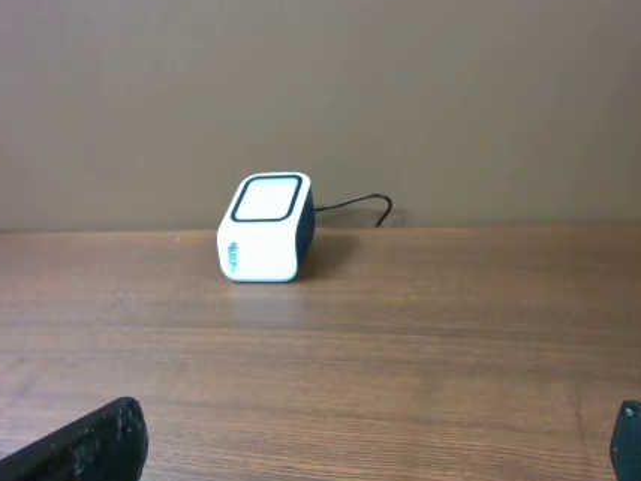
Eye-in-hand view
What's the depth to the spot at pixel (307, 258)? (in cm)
58.2 cm
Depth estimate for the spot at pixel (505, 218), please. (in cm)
60.1 cm
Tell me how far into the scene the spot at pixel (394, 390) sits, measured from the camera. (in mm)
360 mm
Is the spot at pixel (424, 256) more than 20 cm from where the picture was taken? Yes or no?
Yes
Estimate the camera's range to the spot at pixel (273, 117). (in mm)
627 mm
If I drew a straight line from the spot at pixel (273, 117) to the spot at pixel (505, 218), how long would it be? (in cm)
32.2 cm
